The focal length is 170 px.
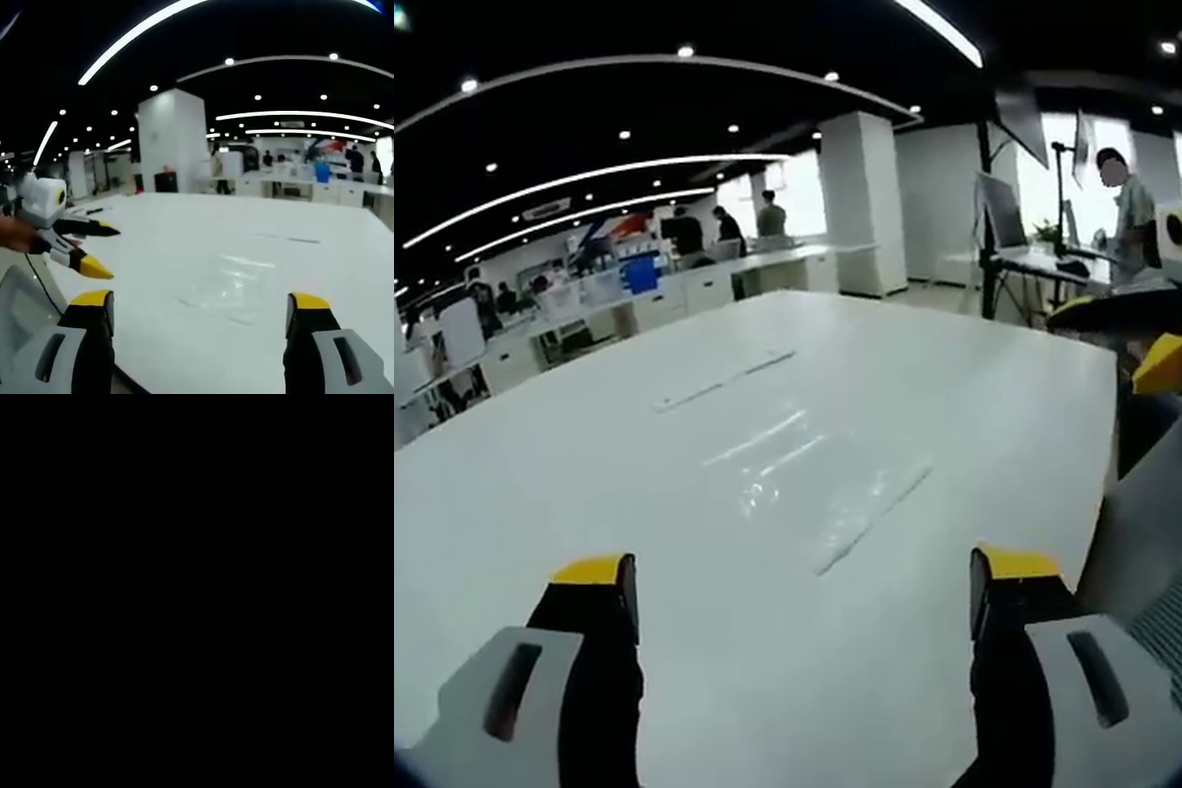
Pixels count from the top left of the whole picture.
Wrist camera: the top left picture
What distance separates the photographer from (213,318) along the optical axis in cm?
25.5

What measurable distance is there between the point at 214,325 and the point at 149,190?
300.7 cm

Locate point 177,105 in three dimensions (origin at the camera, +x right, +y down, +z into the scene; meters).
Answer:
(-0.316, -1.515, 2.582)

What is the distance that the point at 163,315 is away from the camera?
26.6 cm

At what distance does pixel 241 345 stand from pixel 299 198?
4508 millimetres

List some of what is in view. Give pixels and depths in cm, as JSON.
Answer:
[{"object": "bag", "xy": [239, 284], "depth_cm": 34.6}]

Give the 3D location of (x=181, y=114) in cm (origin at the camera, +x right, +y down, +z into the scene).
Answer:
(-26.6, -138.5, 268.1)

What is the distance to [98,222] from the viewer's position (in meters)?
0.28

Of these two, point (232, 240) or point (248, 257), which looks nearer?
point (248, 257)

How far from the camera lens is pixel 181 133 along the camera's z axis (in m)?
2.75

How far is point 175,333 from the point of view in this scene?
8.79 inches

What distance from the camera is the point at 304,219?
710mm

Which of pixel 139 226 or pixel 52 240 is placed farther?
pixel 139 226

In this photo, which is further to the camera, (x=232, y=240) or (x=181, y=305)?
(x=232, y=240)

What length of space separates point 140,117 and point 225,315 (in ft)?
10.70

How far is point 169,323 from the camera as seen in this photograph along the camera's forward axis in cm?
24.8

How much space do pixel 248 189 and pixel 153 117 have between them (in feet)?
6.50

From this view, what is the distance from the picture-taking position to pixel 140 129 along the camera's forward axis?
291.1 centimetres
